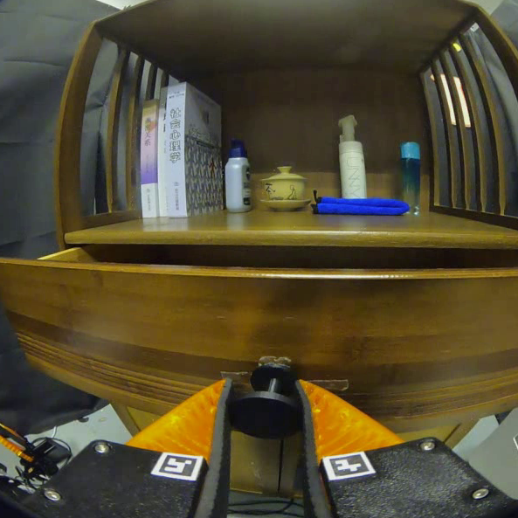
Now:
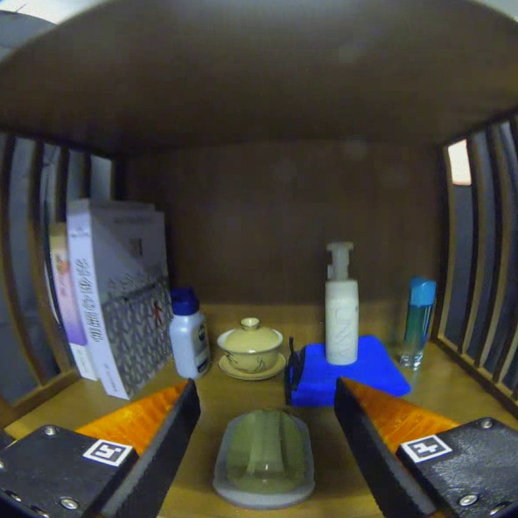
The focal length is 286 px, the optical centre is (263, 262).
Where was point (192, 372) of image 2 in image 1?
[239, 202]
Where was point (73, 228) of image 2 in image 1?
[172, 93]
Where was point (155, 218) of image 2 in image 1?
[216, 106]
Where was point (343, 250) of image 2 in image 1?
[350, 124]
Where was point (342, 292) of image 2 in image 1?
[351, 148]
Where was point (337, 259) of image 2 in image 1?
[346, 130]
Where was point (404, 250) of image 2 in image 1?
[398, 137]
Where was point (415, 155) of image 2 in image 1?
[401, 77]
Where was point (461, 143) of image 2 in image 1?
[428, 68]
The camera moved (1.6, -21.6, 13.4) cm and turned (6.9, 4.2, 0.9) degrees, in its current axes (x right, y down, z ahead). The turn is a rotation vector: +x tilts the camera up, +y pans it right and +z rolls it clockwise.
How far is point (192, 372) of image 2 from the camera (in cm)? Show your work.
Same point in image 1: (239, 202)
Lens distortion: too large to triangulate
Estimated depth ≈ 32.9 cm
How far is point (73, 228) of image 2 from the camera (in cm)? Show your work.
Same point in image 1: (172, 93)
Lens distortion: too large to triangulate
Estimated depth ≈ 24.2 cm
